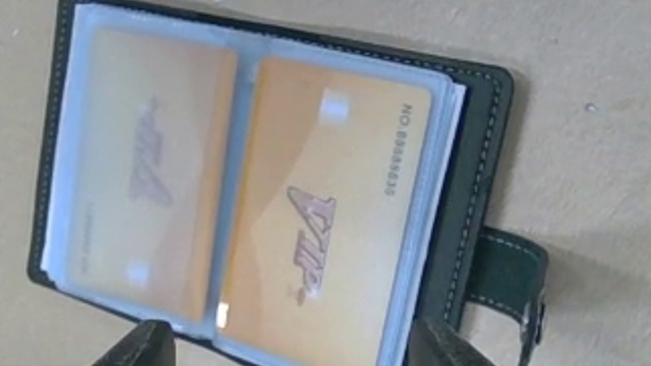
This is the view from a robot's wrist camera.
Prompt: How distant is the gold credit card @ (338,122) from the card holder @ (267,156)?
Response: Estimated: 2.6 centimeters.

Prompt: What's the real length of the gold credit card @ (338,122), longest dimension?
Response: Probably 8.5 centimeters.

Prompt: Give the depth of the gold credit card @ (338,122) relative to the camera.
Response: Roughly 24.7 centimeters.

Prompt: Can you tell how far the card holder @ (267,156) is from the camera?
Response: Maybe 26.1 centimeters.

